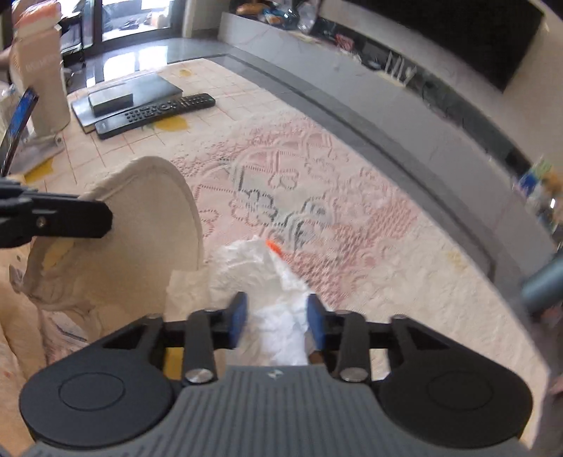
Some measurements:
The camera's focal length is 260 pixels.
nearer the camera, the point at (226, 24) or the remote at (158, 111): remote at (158, 111)
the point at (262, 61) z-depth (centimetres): 176
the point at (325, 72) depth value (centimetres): 150
